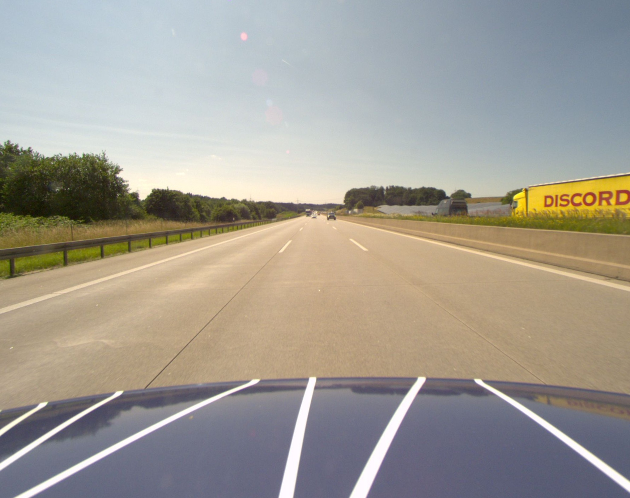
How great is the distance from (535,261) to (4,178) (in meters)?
45.5

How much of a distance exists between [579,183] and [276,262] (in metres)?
25.1

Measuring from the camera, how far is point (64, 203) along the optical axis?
99.6ft

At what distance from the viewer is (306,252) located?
13.8 m

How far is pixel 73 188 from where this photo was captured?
3061 centimetres

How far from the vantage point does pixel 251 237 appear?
23.5m

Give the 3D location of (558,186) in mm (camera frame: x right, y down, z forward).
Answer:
(19684, -5122, 25805)

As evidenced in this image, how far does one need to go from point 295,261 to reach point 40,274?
8.38 meters

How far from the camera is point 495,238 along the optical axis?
1146 cm

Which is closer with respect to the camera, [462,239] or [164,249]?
[462,239]

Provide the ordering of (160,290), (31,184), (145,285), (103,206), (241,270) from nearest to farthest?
(160,290) < (145,285) < (241,270) < (31,184) < (103,206)

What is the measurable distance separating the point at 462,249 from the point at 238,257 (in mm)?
9208

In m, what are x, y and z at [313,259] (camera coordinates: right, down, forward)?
(-0.05, 0.36, 11.65)

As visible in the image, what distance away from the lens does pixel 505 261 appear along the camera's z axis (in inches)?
410

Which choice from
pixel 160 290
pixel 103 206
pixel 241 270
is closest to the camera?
pixel 160 290

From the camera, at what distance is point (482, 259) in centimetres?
1072

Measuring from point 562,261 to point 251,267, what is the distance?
28.3 feet

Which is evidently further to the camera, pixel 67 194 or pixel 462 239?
pixel 67 194

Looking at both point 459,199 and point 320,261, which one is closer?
point 320,261

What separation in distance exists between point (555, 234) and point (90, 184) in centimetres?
3626

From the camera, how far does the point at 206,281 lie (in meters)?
8.50

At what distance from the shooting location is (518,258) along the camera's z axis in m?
10.0

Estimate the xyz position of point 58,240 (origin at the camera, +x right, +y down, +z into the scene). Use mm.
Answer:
(-13496, -513, 16929)
